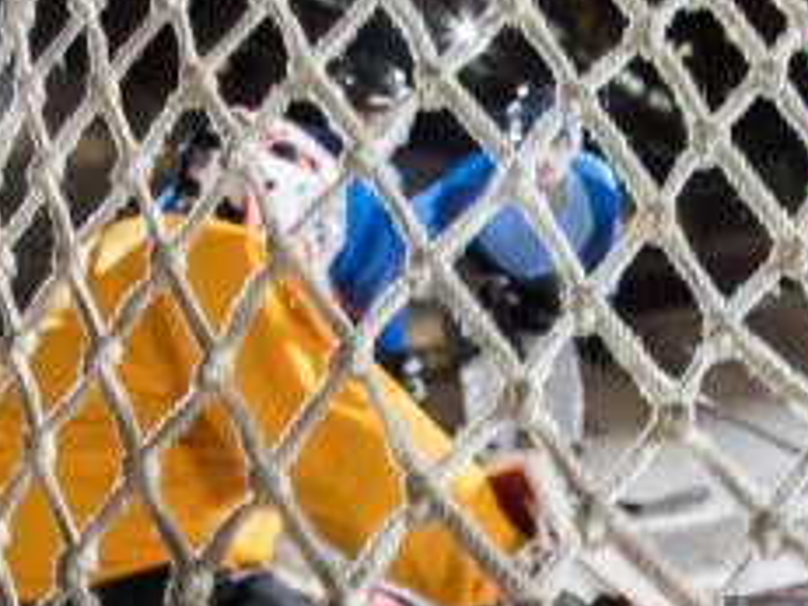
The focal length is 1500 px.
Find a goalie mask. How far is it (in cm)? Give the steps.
Position in the image: (295, 190)
Edges: (264, 127), (327, 264)
Size in pixels = sqrt((327 - 264)^2 + (264 - 127)^2) = 151 px
Physical size ≈ 29.7 cm
Distance from the camera = focal length * physical size / size in pixels = 1500 * 29.7 / 151 = 295.0 cm
